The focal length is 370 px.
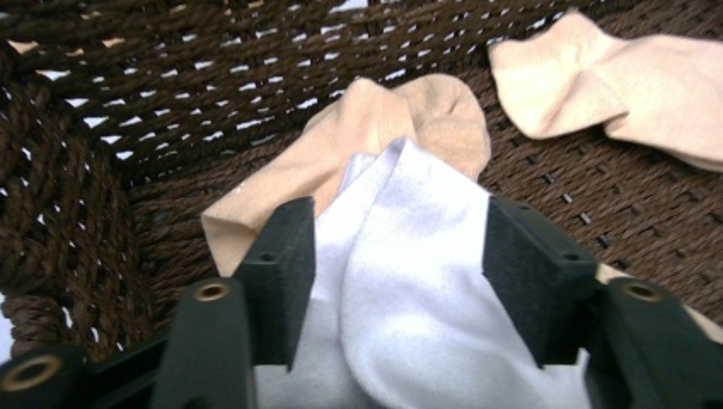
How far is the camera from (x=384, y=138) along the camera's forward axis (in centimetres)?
16.0

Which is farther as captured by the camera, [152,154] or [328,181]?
[152,154]

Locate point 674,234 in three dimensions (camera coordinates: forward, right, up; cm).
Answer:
(16.1, 13.7, -1.3)

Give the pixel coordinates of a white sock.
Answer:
[410, 288]

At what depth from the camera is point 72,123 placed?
0.140 m

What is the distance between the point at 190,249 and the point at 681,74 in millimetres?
252

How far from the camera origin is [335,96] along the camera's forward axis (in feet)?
0.633

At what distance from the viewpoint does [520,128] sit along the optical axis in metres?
0.188

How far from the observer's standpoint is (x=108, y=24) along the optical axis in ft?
0.415

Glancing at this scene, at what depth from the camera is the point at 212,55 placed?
15.0 centimetres

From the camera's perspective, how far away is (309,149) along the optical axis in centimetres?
15.7

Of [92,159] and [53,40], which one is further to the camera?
[92,159]

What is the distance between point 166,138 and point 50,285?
0.094 m

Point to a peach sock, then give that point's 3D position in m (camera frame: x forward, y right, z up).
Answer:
[399, 120], at (0.164, 0.017, 0.038)

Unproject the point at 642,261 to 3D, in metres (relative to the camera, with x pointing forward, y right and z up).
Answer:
(0.156, 0.119, -0.024)

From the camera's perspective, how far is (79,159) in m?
0.135

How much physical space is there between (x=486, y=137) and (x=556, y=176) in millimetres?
39

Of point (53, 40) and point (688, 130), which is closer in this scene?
point (53, 40)

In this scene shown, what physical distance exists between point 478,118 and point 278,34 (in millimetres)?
100
